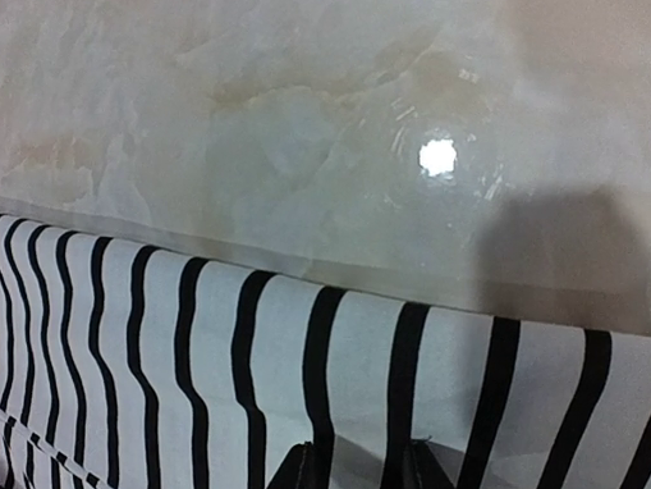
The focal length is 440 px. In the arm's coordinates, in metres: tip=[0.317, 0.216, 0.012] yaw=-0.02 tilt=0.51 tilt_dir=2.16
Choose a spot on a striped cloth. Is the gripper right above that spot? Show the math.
Striped cloth: pixel (131, 385)
Going straight down, the gripper lands at: (361, 458)
Error right in the image ≈ -0.077 m
Error up in the image ≈ 0.006 m
Image right, in the arm's axes = (cos(yaw), sin(yaw)) = (cos(-0.02), sin(-0.02)) = (1.000, -0.020)
Image up, in the arm's axes = (-sin(yaw), cos(yaw)) = (0.020, 1.000)
Move = error right × image right + error up × image up = -0.077 × (1.000, -0.020) + 0.006 × (0.020, 1.000) = (-0.077, 0.008) m
New position = tip + move = (0.317, 0.216) + (-0.077, 0.008) = (0.240, 0.224) m
Length of the move = √((-0.077)² + 0.008²) = 0.077 m
Lined up (within 0.02 m)? 0.077 ≥ 0.02, so no
